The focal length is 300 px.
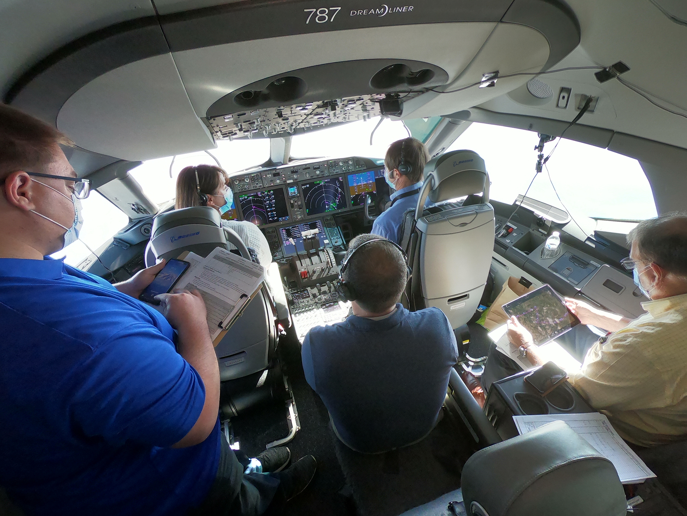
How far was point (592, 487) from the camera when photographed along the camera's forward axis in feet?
1.89

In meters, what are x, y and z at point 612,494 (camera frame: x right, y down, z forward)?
(0.51, 0.45, 0.58)

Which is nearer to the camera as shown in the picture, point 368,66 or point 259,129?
point 368,66

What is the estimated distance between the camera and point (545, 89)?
2.02 metres

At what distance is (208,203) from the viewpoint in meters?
2.17

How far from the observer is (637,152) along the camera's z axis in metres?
1.83

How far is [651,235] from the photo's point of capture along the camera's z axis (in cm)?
125

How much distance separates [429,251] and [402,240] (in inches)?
9.6

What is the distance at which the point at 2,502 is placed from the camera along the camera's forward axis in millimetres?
741

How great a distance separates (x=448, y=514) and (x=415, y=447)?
0.48 metres

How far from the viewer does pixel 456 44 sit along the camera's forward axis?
112cm

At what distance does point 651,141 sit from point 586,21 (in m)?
1.01

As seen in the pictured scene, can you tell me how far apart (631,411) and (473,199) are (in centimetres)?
145

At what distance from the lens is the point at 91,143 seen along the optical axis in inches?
52.7

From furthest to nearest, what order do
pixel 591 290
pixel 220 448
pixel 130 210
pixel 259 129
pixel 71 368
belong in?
pixel 130 210 → pixel 591 290 → pixel 259 129 → pixel 220 448 → pixel 71 368

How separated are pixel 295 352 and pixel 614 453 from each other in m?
1.97

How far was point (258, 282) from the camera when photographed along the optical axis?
1047 mm

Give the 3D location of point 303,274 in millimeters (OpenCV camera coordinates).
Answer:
(-420, 173, 3166)

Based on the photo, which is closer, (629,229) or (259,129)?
(259,129)

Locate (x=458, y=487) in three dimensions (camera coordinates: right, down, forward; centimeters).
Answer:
(51, 102, 135)

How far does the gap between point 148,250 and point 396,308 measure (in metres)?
1.21

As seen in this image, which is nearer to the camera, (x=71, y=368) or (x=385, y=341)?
(x=71, y=368)

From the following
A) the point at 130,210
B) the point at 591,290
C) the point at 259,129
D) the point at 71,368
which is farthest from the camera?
the point at 130,210
